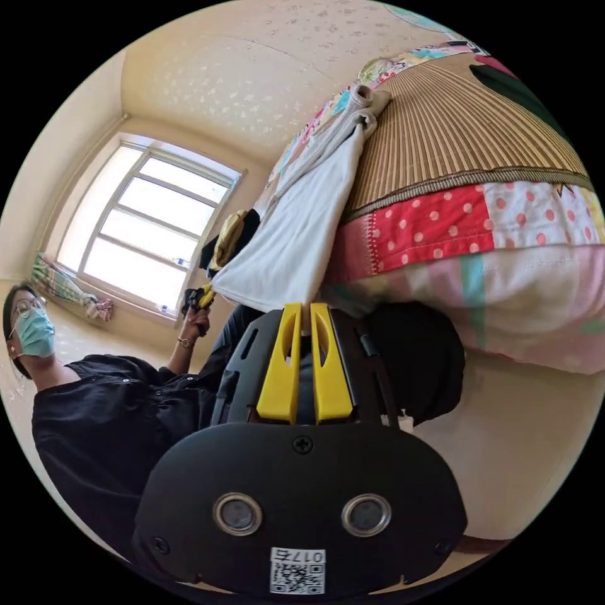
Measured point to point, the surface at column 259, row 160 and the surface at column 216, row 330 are two hundred forty-six centimetres apart.
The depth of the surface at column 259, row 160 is one hundred ninety-seven centimetres.
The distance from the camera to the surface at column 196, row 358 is one hundred ninety-five centimetres.
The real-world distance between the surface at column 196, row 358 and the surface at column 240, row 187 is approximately two hundred thirty centimetres.
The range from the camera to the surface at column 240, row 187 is one hundred ninety-four centimetres.
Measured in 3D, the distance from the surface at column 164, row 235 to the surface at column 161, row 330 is one hundred twenty-two centimetres.
